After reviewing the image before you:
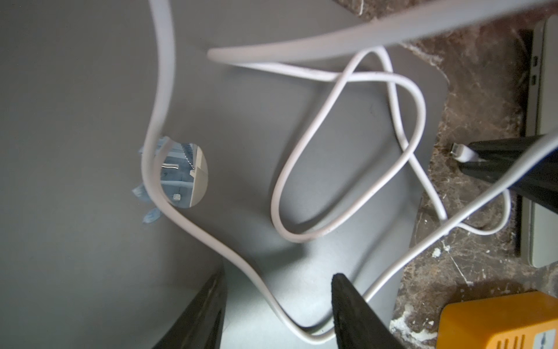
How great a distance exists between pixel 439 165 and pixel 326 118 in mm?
116

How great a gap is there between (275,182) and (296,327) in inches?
2.99

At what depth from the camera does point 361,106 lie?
0.114 metres

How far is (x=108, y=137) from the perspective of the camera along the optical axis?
3.14 inches

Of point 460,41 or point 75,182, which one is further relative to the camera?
point 460,41

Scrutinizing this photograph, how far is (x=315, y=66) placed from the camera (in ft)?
0.343

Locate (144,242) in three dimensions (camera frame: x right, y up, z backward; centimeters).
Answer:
(-5.8, -2.8, -8.6)

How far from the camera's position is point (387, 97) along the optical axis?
12.0cm

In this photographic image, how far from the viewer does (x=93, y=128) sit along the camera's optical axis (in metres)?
0.078

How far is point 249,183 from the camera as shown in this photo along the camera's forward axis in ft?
0.321

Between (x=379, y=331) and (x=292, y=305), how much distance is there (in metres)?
0.058

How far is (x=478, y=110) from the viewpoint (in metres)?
0.165

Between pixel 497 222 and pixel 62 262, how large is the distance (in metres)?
0.313

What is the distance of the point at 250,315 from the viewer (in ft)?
0.336

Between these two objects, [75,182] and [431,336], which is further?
[431,336]

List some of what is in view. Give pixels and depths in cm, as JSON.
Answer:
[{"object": "plug", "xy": [462, 153], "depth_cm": 15.5}, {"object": "dark grey laptop", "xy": [90, 90], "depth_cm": 7.7}]

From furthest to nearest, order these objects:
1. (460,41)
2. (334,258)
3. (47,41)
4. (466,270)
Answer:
1. (466,270)
2. (460,41)
3. (334,258)
4. (47,41)

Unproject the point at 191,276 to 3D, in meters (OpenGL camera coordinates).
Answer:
(-0.040, -0.045, -0.092)
